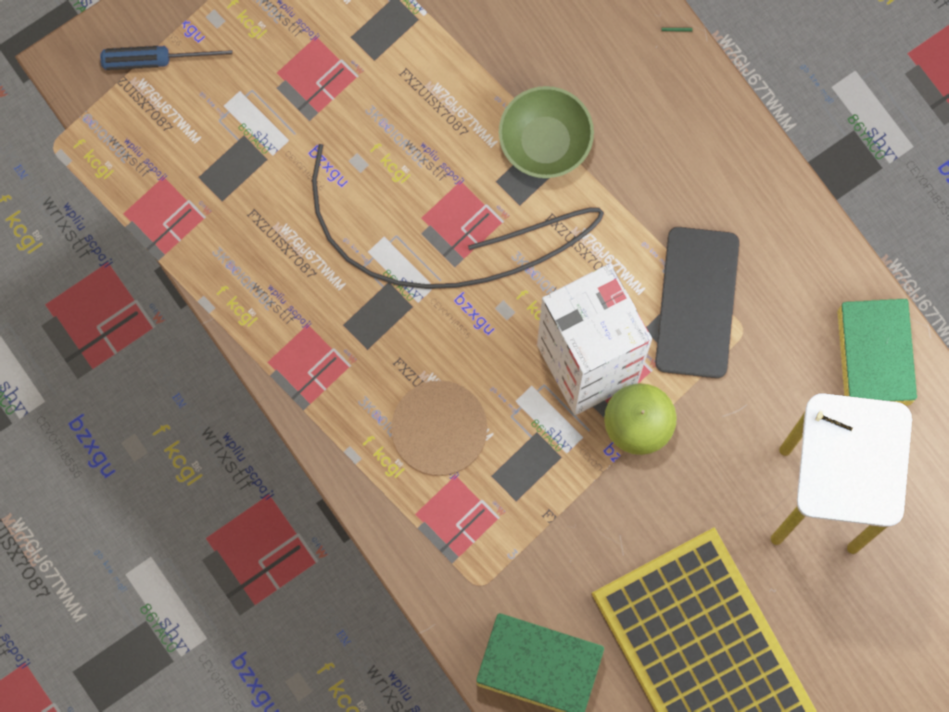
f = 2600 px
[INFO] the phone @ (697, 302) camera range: 2.46 meters.
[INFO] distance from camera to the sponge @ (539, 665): 2.36 meters.
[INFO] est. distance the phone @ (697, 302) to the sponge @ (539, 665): 0.38 meters.
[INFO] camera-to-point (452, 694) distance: 3.29 meters.
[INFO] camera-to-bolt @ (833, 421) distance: 2.20 meters.
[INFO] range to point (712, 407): 2.45 meters.
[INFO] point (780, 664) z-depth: 2.39 meters.
